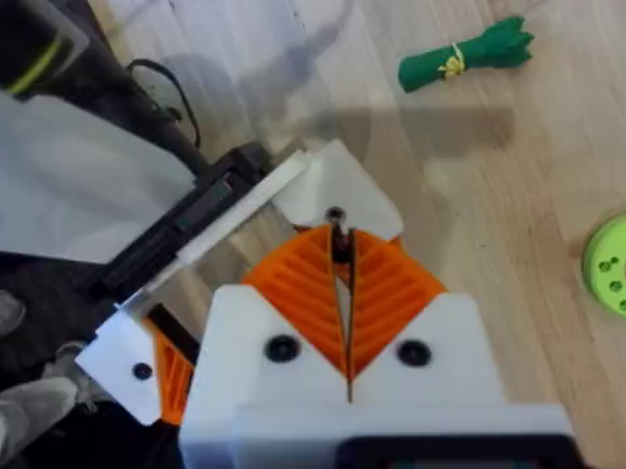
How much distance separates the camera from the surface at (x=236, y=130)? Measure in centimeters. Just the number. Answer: 39.5
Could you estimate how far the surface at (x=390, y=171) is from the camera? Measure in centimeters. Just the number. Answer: 39.0
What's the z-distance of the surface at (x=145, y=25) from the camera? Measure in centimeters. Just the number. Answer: 38.4
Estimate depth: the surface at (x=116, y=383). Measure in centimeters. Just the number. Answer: 25.5
